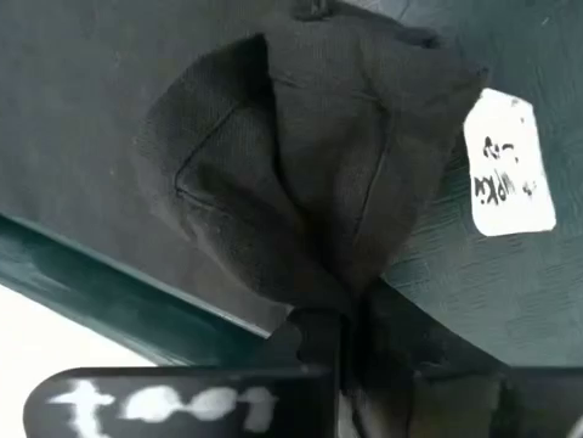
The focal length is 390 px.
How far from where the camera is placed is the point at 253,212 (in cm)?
10.1

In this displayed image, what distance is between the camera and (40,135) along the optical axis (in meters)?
0.172

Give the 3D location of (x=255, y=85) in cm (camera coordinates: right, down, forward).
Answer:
(-0.9, -3.6, 10.7)

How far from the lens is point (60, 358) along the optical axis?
22.4cm

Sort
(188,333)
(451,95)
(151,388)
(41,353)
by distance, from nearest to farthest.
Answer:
(151,388) → (451,95) → (188,333) → (41,353)

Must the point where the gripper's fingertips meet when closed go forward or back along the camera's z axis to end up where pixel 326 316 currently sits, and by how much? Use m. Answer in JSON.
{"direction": "back", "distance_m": 0.032}

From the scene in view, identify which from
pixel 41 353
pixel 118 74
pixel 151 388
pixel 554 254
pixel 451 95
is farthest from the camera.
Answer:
pixel 41 353

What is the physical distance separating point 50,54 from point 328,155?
0.126 metres

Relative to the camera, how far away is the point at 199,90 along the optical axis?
0.105 metres

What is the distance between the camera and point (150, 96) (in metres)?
0.149

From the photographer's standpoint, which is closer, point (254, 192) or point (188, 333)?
point (254, 192)

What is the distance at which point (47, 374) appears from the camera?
233mm

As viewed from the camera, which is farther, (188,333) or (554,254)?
(188,333)

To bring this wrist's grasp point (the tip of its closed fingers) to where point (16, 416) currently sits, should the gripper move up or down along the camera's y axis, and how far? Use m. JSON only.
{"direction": "down", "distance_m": 0.106}

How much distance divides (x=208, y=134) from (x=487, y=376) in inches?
3.39

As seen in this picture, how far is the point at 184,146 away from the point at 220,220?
0.073 ft

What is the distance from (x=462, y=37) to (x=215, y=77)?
2.81 inches

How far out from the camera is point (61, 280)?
183 mm

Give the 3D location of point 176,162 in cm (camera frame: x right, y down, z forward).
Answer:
(-2.9, -1.5, 10.4)

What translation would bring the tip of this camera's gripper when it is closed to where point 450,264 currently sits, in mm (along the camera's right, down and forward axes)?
(39, -4, 27)

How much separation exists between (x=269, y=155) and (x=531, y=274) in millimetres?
97

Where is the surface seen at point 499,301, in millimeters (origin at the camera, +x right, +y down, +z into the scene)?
(74, 29, 134)

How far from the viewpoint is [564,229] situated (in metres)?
0.119

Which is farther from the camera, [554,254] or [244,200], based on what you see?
[554,254]

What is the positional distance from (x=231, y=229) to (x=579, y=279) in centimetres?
11.4

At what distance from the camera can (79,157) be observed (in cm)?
16.9

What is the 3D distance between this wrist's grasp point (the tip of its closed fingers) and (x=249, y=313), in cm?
6.9
